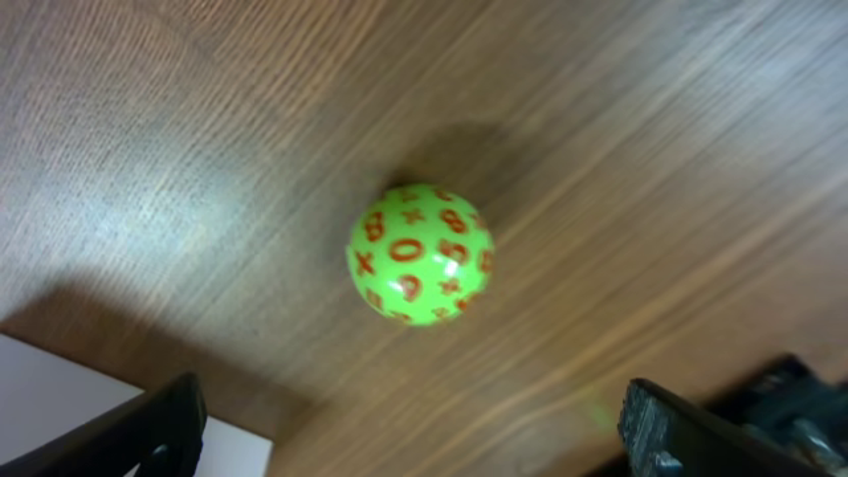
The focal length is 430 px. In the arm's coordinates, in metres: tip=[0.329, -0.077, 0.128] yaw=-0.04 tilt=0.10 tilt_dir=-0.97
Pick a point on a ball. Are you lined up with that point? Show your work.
Ball: at (422, 245)
Spot straight below the gripper: (406, 207)
Error right in the image: about 0.005 m
Error up in the image: about -0.010 m
Image right, in the arm's axes = (cos(yaw), sin(yaw)) = (cos(-0.04), sin(-0.04)) = (0.999, -0.040)
Image up, in the arm's axes = (-sin(yaw), cos(yaw)) = (0.040, 0.999)
Move = error right * image right + error up * image up = 0.005 * (0.999, -0.040) + (-0.010) * (0.040, 0.999) = (0.005, -0.010) m
Target = tip + move = (0.329, -0.077) + (0.005, -0.010) = (0.334, -0.087) m
Distance to move = sqrt(0.005^2 + (-0.010)^2) = 0.011 m
Lined up (within 0.02 m)? 0.011 < 0.02, so yes
